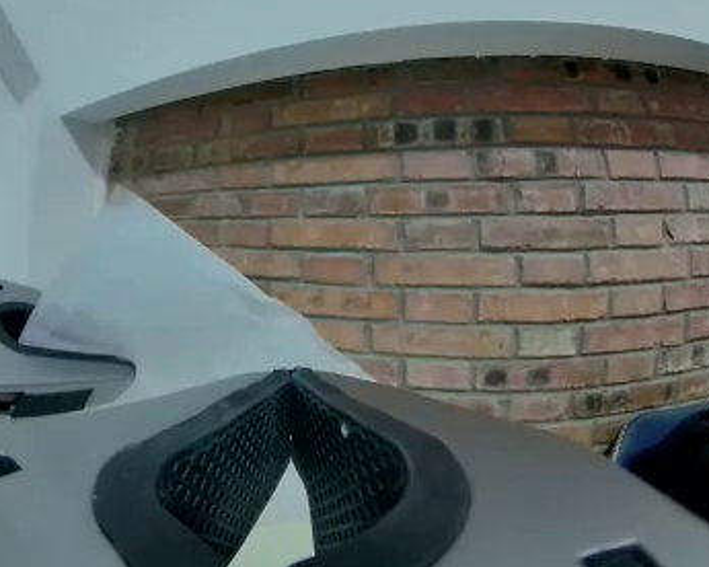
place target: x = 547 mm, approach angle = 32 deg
Would you say the point at (377, 405) is behind the sheet at (146, 286), depth-wise, from the camera's view? Reply YES or NO. Answer: NO
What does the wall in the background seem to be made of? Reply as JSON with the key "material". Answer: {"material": "brick"}
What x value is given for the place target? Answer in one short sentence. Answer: The place target's x value is 547 mm.
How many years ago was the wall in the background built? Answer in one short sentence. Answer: I can't tell from the photo when the wall was built.
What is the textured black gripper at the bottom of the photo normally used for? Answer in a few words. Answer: Grasping and holding objects
If you measured straight from the point at (560, 282) to the sheet at (146, 286) with a ruler, what would you get (centimeters)? Answer: About 57.5 cm
